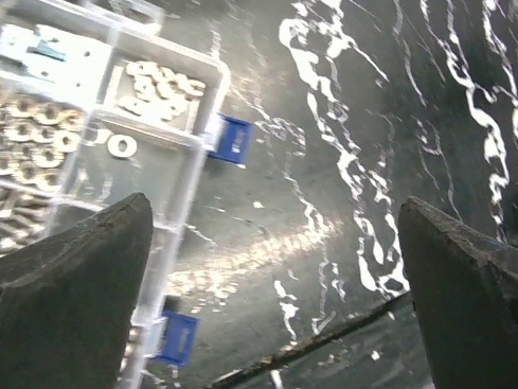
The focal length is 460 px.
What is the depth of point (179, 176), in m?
0.287
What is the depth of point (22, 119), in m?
0.256
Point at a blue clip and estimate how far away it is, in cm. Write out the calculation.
Pixel: (178, 338)
Edge pixels: (169, 363), (181, 314)
Span in the image = √((181 - 169)² + (363 - 314)²) = 50 px
True span ≈ 2.7 cm
Depth = focal length · true span / span in the image = 460 · 2.7 / 50 = 24.8 cm
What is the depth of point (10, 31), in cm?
25.5
